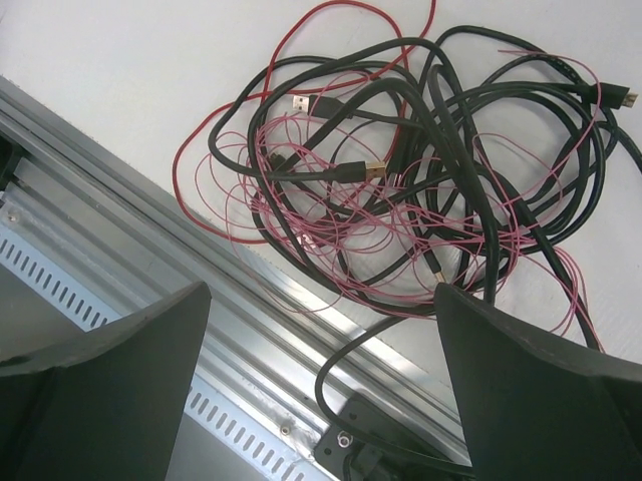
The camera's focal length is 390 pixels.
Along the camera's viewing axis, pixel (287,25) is 34 cm out.
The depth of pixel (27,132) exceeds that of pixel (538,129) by 10 cm.
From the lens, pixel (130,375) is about 9 cm away.
